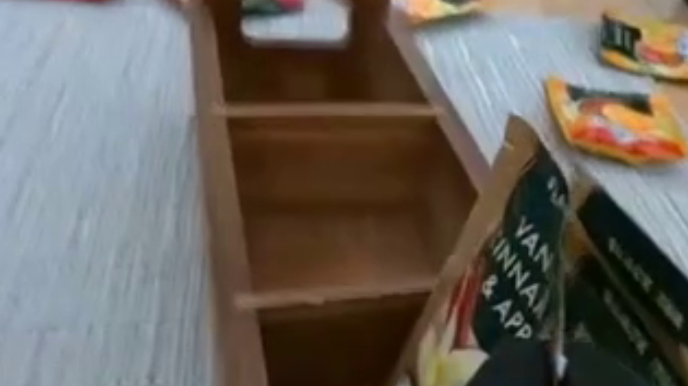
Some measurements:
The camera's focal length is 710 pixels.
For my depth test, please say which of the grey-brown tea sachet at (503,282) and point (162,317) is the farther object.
Point (162,317) is deeper.
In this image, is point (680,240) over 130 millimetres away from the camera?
Yes.
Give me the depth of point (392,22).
27.5 centimetres or so.
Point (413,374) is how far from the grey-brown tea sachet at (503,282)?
About 3.1 centimetres, straight-line.
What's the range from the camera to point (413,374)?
It's about 14.6 centimetres away.
